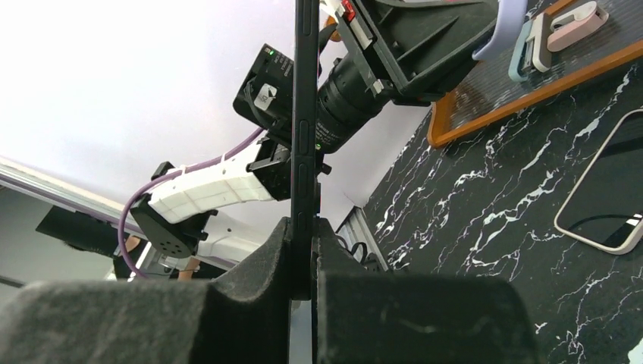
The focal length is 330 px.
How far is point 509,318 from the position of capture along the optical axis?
3.1 centimetres

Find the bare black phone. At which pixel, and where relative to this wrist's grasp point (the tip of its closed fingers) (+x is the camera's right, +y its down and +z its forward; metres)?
(305, 114), offset (0.002, -0.041, -0.042)

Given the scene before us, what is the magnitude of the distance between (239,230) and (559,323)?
1.407 feet

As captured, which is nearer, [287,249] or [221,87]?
[287,249]

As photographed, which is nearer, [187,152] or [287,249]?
[287,249]

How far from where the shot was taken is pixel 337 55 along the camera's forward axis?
0.653 metres

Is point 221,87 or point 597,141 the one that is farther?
point 221,87

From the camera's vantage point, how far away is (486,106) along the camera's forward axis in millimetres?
566

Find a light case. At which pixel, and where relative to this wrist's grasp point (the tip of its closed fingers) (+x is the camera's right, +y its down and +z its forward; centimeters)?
(606,189), offset (30.8, -1.3, 19.3)

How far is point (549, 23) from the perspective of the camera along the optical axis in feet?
1.576

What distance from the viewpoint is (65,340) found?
0.097 feet

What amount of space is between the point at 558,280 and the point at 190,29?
0.733 meters

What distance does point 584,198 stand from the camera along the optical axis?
359 millimetres

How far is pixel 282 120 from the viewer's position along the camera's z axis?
31.9 centimetres

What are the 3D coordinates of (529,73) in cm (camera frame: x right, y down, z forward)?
(31.2, -16.9, 49.0)

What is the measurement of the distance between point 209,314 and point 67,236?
1062mm

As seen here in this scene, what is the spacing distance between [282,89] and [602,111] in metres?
0.383

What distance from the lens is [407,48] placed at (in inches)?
9.63

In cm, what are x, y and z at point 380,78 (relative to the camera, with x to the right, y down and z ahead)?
(4.6, -8.5, 26.0)
